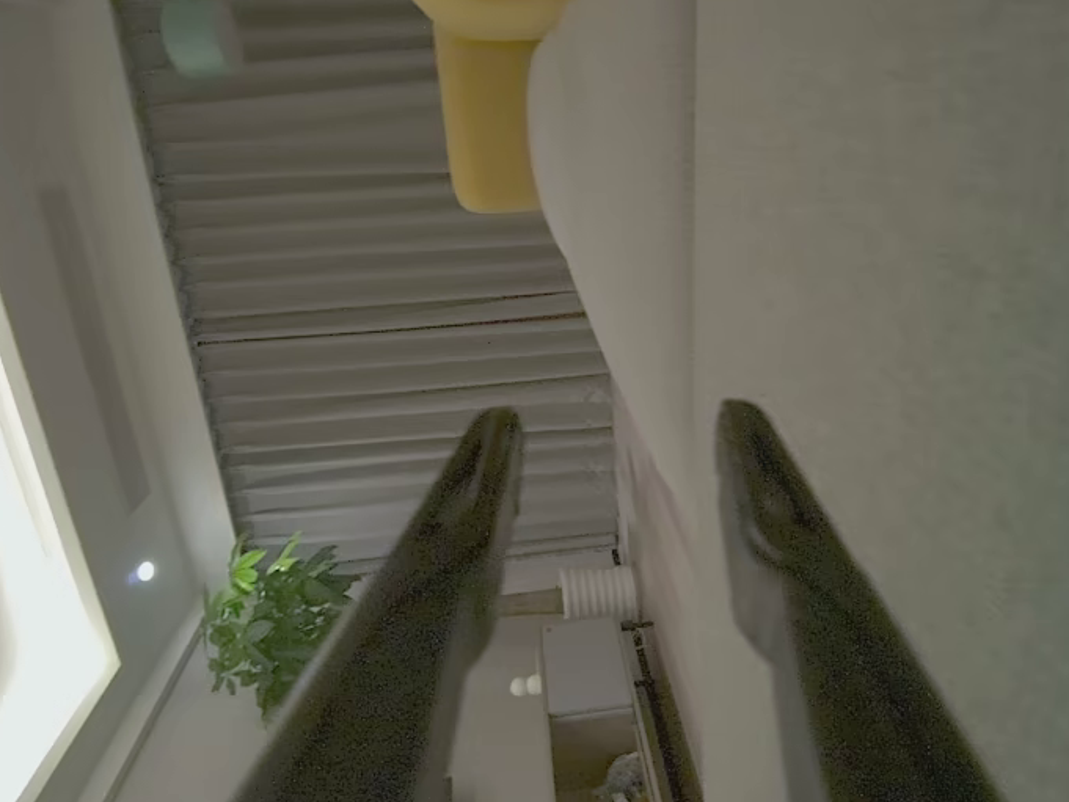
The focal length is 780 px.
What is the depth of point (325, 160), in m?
3.554
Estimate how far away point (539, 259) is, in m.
3.807
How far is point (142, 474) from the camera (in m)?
3.736
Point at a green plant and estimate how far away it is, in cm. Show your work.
Pixel: (269, 627)
Edge pixels: (226, 688), (301, 558)
Apparent size = √((301 - 226)² + (688 - 558)²) = 150 px
Physical size ≈ 61.8 cm
Depth = focal length · physical size / apparent size = 780 · 61.8 / 150 = 321.4 cm
